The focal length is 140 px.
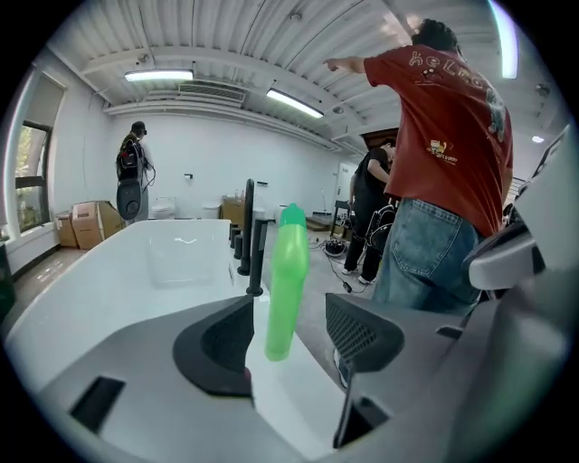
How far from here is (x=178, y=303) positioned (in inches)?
24.11

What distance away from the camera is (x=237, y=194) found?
253.9 centimetres

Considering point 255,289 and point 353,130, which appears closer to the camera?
point 255,289

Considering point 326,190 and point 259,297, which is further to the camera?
point 326,190

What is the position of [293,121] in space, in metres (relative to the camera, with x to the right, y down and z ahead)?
(0.096, -2.790, 2.958)

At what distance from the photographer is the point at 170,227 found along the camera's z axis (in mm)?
754

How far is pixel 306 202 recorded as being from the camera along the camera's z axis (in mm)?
3937

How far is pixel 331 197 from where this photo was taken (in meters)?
4.361

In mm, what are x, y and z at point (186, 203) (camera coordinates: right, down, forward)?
(-2206, -585, 2497)

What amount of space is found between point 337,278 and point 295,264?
146.9cm

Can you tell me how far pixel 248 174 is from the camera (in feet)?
9.826

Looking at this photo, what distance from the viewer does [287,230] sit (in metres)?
0.143

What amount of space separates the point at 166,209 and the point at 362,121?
4.224m

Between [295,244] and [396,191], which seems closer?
[295,244]

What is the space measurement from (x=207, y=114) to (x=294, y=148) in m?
2.246

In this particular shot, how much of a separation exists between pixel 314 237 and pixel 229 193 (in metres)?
2.115

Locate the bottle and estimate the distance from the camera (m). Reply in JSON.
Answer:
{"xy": [288, 281], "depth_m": 0.129}

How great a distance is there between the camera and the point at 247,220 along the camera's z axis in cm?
35.7
